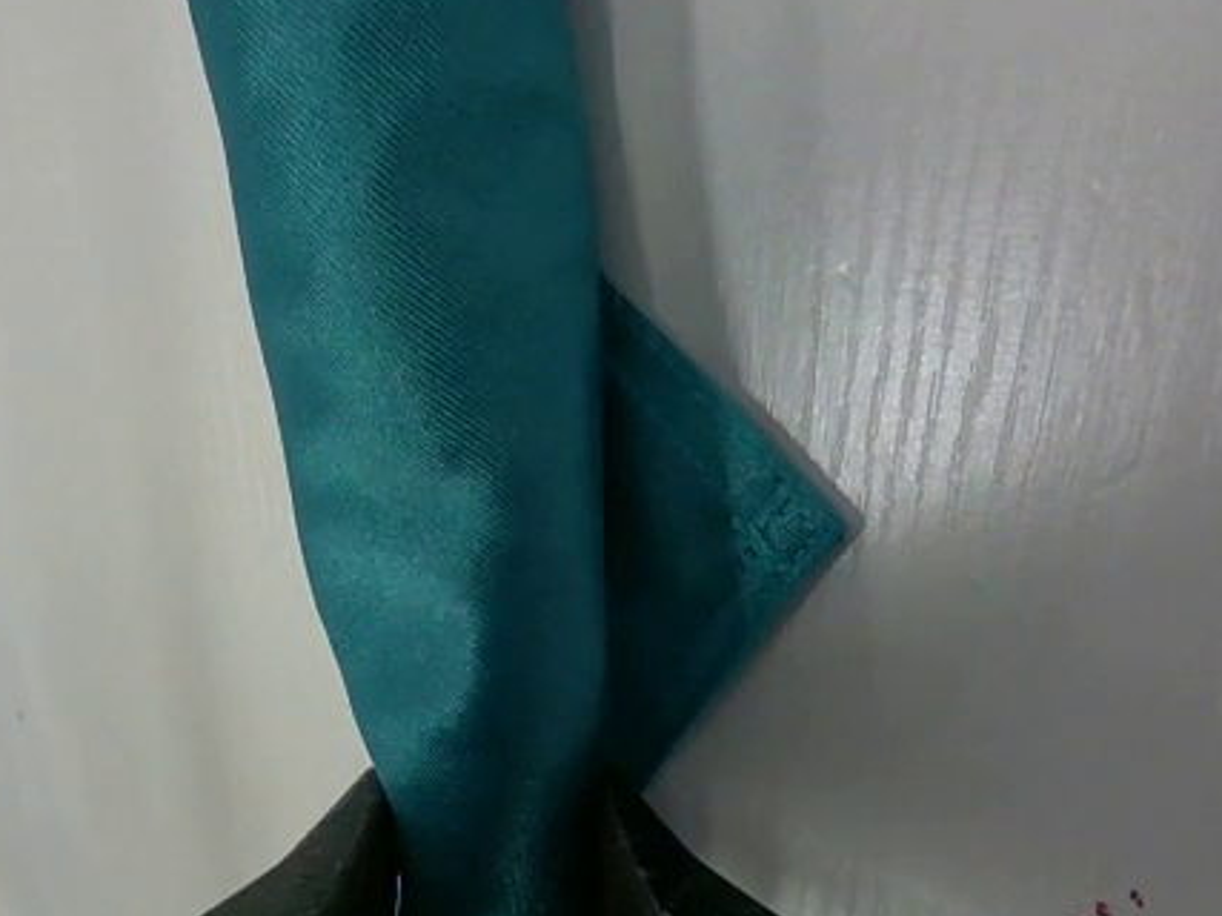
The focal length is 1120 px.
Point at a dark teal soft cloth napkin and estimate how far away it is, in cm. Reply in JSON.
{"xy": [559, 536], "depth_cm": 12.5}
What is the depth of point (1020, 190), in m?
0.098
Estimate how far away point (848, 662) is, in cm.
12.6
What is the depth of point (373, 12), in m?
0.111
